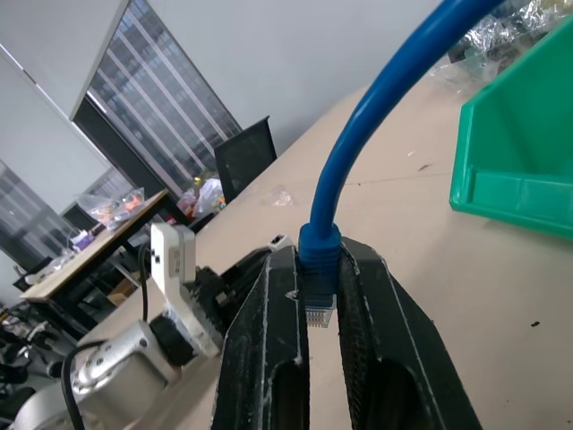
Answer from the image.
Question: Is the spot at (521,67) or is the spot at (218,300) the farther one from the camera?
Answer: spot at (218,300)

Question: Kindly provide the distance between the spot at (250,274) and the spot at (521,114). Use centimeters. Leave out the unit.
Answer: 21.8

Question: The spot at (250,274) is further than the spot at (318,262) by how much in centimeters? Leave out the unit.
Answer: 20.4

Question: I'd like the distance from the camera to the spot at (277,283). Use centimeters. Leave out the unit.
Answer: 7.4

